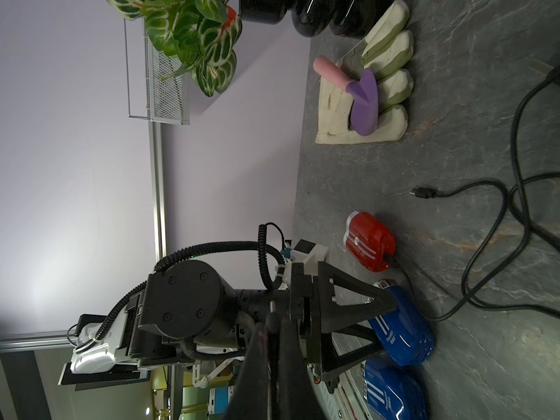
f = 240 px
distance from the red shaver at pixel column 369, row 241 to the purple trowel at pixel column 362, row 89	0.192m
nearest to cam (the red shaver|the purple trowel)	the red shaver
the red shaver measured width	0.061m
